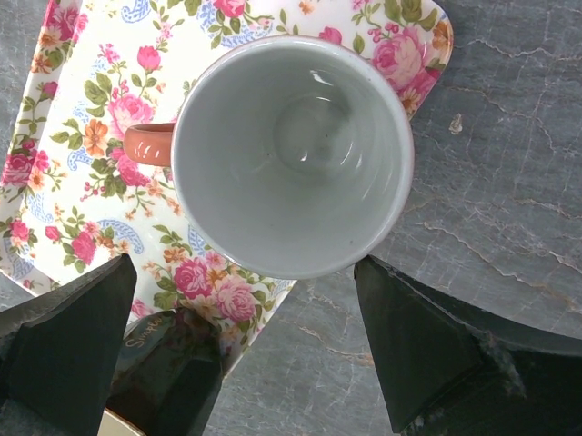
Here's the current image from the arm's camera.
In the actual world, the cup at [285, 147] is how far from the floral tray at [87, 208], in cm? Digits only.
15.4
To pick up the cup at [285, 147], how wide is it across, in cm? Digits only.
8.1
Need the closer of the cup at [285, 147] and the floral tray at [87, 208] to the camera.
cup
